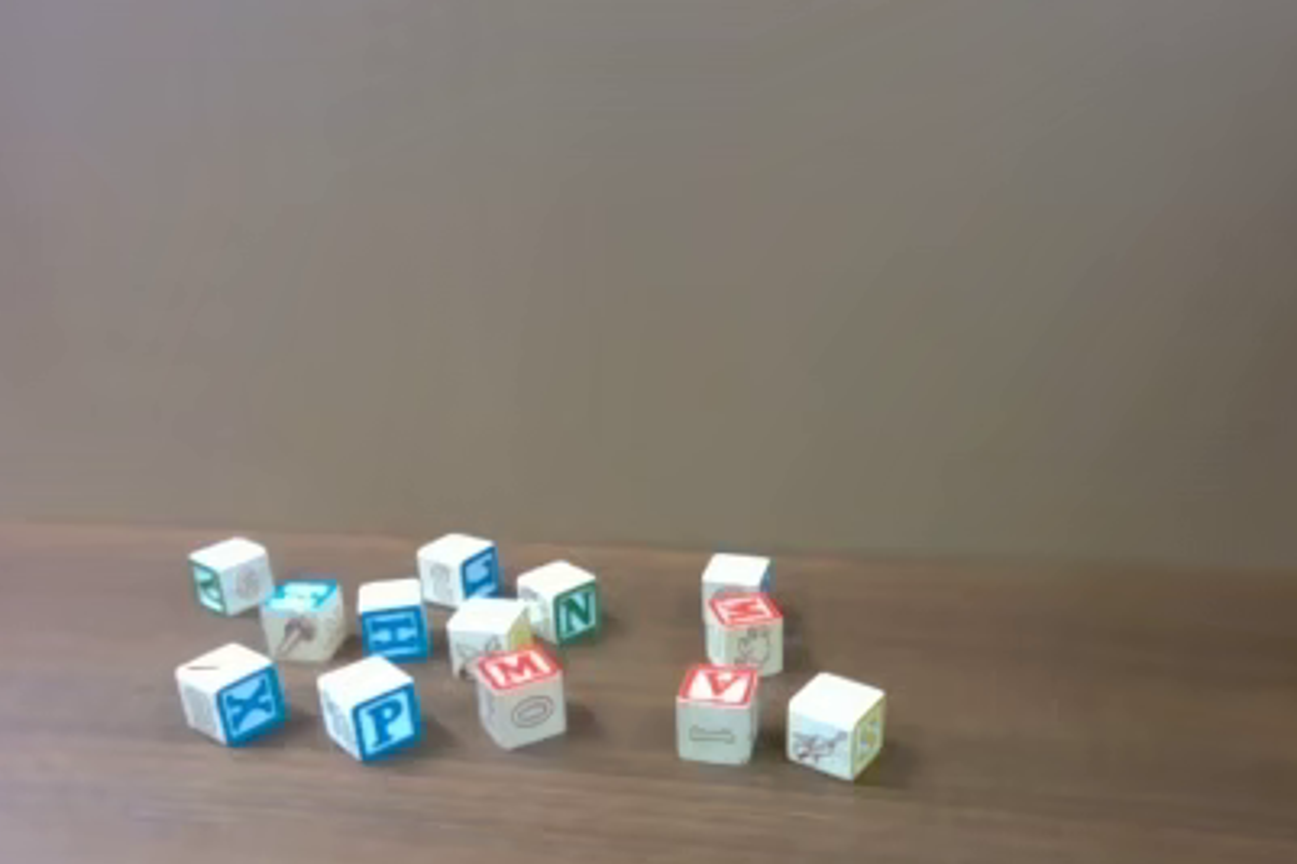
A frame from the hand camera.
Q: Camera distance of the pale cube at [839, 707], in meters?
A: roughly 0.428m
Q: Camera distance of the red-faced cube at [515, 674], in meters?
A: roughly 0.447m
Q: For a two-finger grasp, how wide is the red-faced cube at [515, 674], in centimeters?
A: roughly 3.4cm
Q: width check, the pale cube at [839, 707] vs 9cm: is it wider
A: no
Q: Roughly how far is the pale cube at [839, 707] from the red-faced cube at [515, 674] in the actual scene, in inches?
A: roughly 5.4in
